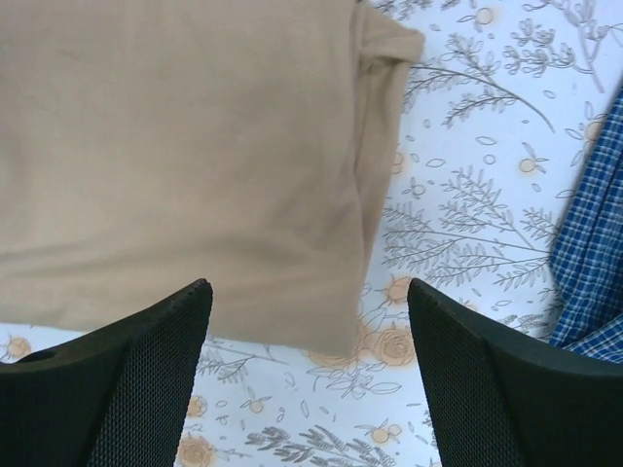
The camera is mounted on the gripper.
Moving straight along its axis, the tool tip reaches the level of the tan cloth near (187,140) after 0.12 metres.
The lateral move that lines the hand up with the tan cloth near (187,140) is 0.08 metres to the left.
